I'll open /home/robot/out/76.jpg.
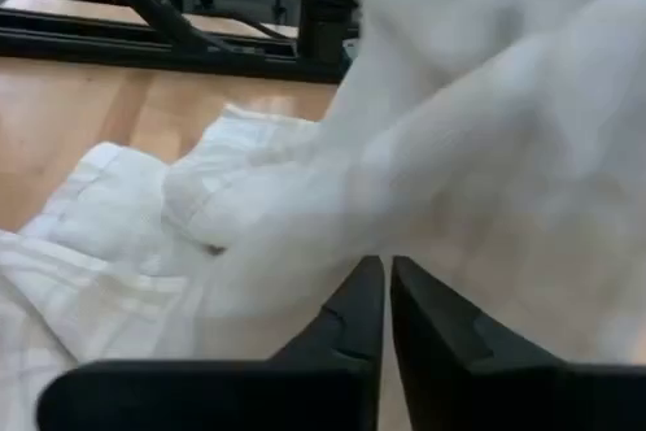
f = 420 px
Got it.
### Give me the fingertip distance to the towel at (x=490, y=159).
39 mm

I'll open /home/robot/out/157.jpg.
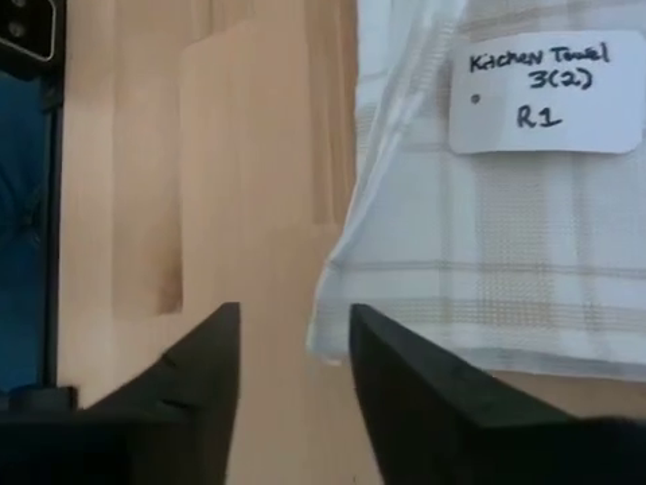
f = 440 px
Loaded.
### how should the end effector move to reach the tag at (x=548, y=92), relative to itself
78 mm right, 53 mm up, 45 mm forward

